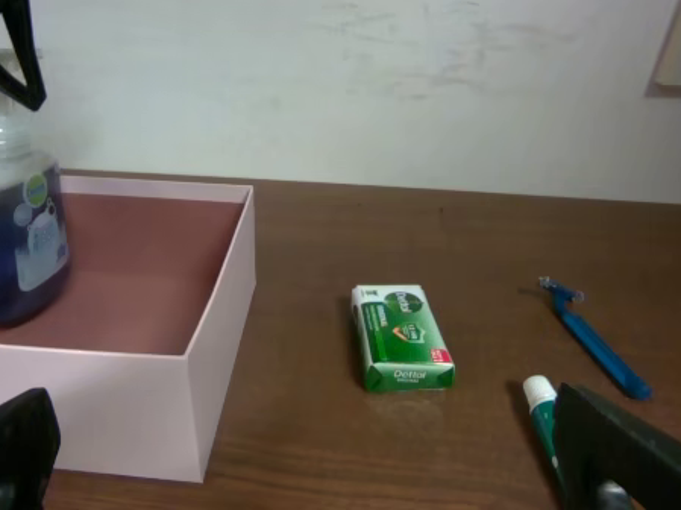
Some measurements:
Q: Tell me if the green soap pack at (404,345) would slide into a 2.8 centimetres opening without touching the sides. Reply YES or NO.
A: NO.
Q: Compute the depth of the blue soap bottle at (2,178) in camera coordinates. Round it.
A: 30 centimetres.
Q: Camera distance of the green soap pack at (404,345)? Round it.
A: 32 centimetres.
